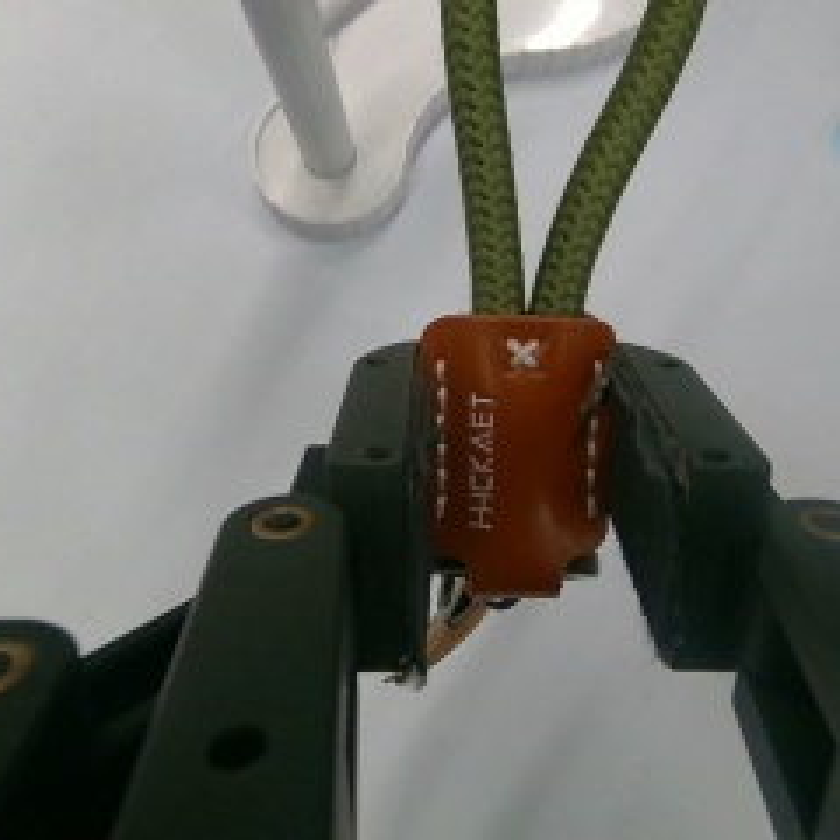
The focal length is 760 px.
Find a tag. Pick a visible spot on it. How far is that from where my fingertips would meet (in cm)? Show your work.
Where the fingertips would meet: at (502, 387), depth ≈ 10.8 cm
Tag: at (516, 365), depth ≈ 9.0 cm
Forward = object depth − fingertip depth = 9.0 − 10.8 = -1.8 cm
Right of the fingertips ≈ 0.1 cm
Down from the fingertips ≈ -0.2 cm
Distance = √(forward² + right² + down²) = √((-1.8)² + 0.1² + (-0.2)²) = 1.8 cm
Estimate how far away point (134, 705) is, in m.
0.068
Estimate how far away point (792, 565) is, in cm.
6.8
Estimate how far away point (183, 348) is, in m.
0.285
